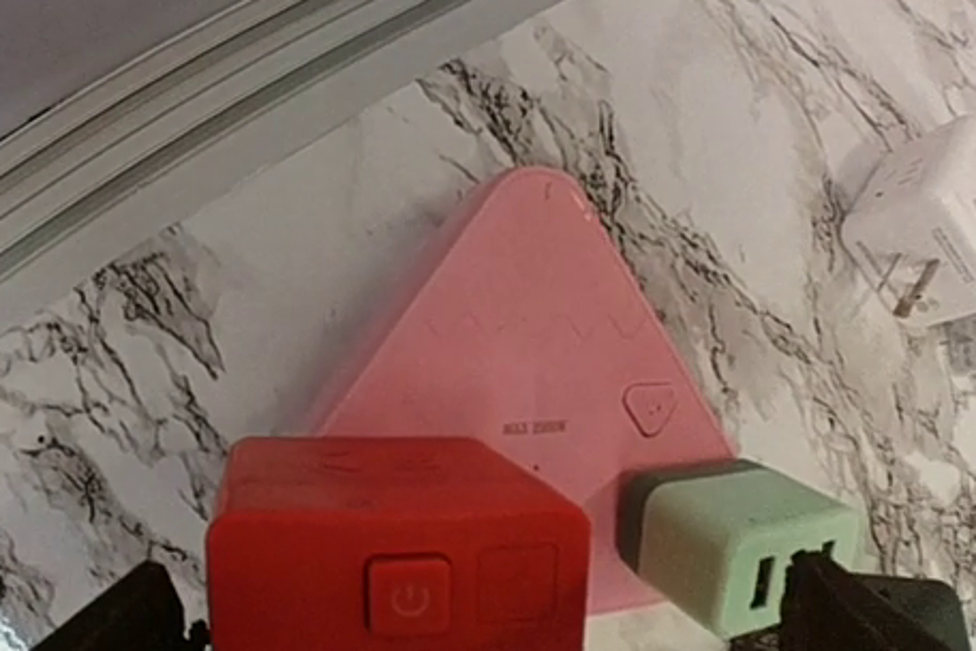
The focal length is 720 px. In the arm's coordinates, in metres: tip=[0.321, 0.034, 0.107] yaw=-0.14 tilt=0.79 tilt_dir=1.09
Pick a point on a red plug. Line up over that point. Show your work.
Red plug: at (399, 581)
Spot straight below the gripper: (470, 601)
Gap right in the picture ≈ -0.012 m
Gap up in the picture ≈ 0.003 m
Picture right, in the arm's axes = (cos(yaw), sin(yaw)) = (cos(-0.14), sin(-0.14)) = (0.990, -0.140)
Picture up, in the arm's axes = (-sin(yaw), cos(yaw)) = (0.140, 0.990)
Move = gap right · picture right + gap up · picture up = -0.012 · (0.990, -0.140) + 0.003 · (0.140, 0.990) = (-0.011, 0.005) m
New position = tip + move = (0.321, 0.034) + (-0.011, 0.005) = (0.310, 0.039) m
Length of the move = √((-0.011)² + 0.005²) = 0.012 m
Lined up before the move (within 0.02 m)? 0.012 < 0.02, so yes
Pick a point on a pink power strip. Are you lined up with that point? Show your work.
Pink power strip: at (521, 341)
Spot straight below the gripper: (470, 601)
Gap right in the picture ≈ 0.029 m
Gap up in the picture ≈ 0.048 m
Picture right, in the arm's axes = (cos(yaw), sin(yaw)) = (cos(-0.14), sin(-0.14)) = (0.990, -0.140)
Picture up, in the arm's axes = (-sin(yaw), cos(yaw)) = (0.140, 0.990)
Move = gap right · picture right + gap up · picture up = 0.029 · (0.990, -0.140) + 0.048 · (0.140, 0.990) = (0.035, 0.043) m
New position = tip + move = (0.321, 0.034) + (0.035, 0.043) = (0.356, 0.077) m
Length of the move = √(0.035² + 0.043²) = 0.055 m
Lined up (within 0.02 m)? 0.055 ≥ 0.02, so no
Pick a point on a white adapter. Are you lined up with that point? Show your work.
White adapter: at (940, 223)
Spot straight below the gripper: (470, 601)
Gap right in the picture ≈ 0.186 m
Gap up in the picture ≈ 0.089 m
Picture right, in the arm's axes = (cos(yaw), sin(yaw)) = (cos(-0.14), sin(-0.14)) = (0.990, -0.140)
Picture up, in the arm's axes = (-sin(yaw), cos(yaw)) = (0.140, 0.990)
Move = gap right · picture right + gap up · picture up = 0.186 · (0.990, -0.140) + 0.089 · (0.140, 0.990) = (0.197, 0.062) m
New position = tip + move = (0.321, 0.034) + (0.197, 0.062) = (0.518, 0.096) m
Length of the move = √(0.197² + 0.062²) = 0.207 m
Lined up (within 0.02 m)? 0.207 ≥ 0.02, so no
